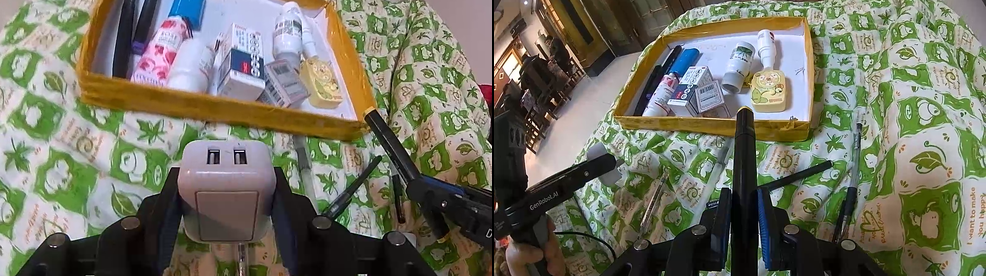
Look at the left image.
1. Which is the more distant of the pink floral tube at pixel (159,56) and the white two-port USB charger at pixel (226,168)?
A) the pink floral tube
B) the white two-port USB charger
A
2. Ignore everything else; how wide is the white two-port USB charger at pixel (226,168)?
A) 6 cm
B) 4 cm
B
3. Which is at less depth: the yellow-walled box at pixel (196,106) or the blue case at pixel (188,4)?
A) the yellow-walled box
B) the blue case
A
4. Compute the norm of the vector from the blue case at pixel (188,4) to the yellow-walled box at pixel (196,106).
A) 4 cm
B) 6 cm
C) 9 cm
D) 14 cm
D
